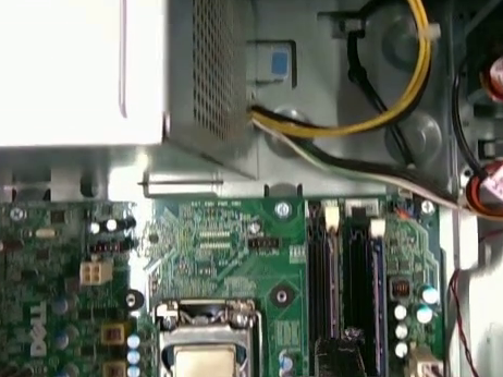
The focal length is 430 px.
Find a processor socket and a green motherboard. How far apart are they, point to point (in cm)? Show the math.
Processor socket: at (209, 339), depth ≈ 20.8 cm
Green motherboard: at (102, 305), depth ≈ 21.3 cm
Difference across the image ≈ 5.6 cm
Depth difference = 21.3 − 20.8 = 0.5 cm
Total distance = √(difference across the image² + depth difference²) = √(5.6² + 0.5²) = 5.6 cm
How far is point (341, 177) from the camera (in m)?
0.226
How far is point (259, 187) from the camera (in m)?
0.226
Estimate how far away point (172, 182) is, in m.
0.219
